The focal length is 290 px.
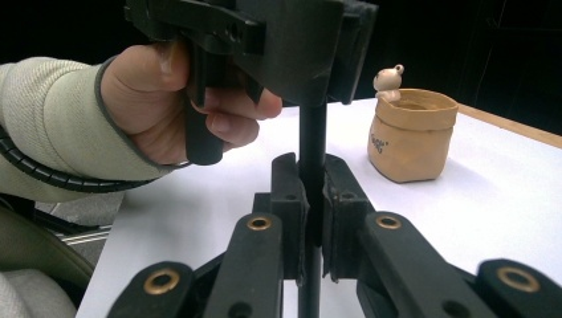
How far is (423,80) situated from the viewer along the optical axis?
3.857ft

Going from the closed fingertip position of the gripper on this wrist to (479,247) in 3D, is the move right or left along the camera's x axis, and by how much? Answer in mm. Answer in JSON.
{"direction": "right", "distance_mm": 136}

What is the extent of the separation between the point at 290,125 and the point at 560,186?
1.015 feet

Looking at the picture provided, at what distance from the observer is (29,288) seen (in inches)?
9.83

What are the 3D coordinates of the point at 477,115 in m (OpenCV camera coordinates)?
(0.350, -0.076, 0.508)

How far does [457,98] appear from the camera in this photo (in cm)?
125.5

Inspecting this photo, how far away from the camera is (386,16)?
3.329 ft

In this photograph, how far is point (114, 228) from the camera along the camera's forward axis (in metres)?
0.237

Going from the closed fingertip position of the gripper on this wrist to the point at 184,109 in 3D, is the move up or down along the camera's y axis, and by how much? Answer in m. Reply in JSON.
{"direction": "up", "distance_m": 0.038}

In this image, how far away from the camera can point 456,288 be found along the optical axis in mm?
47

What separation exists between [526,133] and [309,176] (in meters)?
0.511

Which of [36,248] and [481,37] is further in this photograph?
[481,37]

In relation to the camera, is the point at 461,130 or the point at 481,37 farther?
the point at 481,37

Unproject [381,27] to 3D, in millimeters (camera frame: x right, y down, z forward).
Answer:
(360, -472, 1026)

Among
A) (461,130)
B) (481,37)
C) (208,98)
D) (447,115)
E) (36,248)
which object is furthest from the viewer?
(481,37)

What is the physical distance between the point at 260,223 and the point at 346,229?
0.023 m

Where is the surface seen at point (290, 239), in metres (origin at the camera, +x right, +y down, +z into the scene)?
(0.003, 0.021, 0.075)

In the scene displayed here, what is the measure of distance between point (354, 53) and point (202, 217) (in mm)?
211

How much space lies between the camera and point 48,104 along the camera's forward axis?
19.9 cm

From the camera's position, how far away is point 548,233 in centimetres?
21.9

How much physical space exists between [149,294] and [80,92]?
18.6 cm

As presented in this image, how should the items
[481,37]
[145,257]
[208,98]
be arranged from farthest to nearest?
[481,37] → [145,257] → [208,98]

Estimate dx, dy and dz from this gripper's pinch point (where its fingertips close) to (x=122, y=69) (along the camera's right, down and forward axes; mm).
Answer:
(-94, -55, 42)

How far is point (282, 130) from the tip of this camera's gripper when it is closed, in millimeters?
310

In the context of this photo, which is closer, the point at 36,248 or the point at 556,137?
the point at 36,248

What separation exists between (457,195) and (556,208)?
0.075 m

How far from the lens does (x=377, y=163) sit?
0.301 meters
